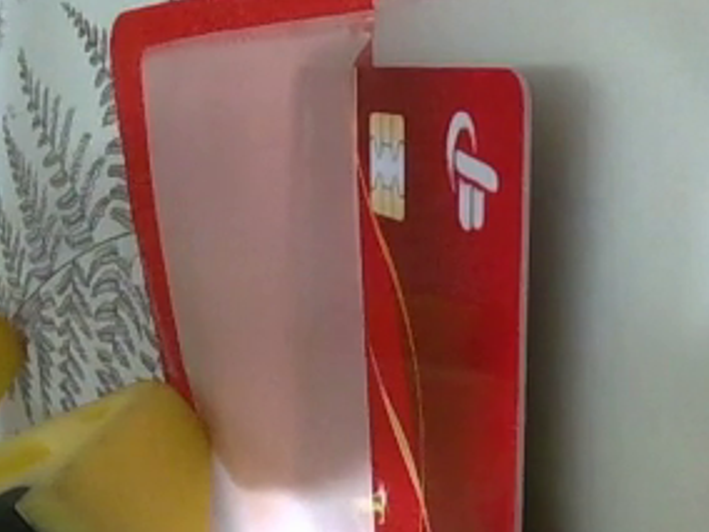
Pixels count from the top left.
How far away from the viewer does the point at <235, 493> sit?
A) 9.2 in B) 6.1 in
B) 6.1 in
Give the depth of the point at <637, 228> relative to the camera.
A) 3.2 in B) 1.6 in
A) 3.2 in
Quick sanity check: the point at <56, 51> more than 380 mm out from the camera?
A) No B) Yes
A) No
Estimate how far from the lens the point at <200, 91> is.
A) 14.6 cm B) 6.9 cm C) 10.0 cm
A) 14.6 cm
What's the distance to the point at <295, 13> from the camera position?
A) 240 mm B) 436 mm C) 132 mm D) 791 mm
C) 132 mm
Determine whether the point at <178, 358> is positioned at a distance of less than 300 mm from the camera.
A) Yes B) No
A) Yes
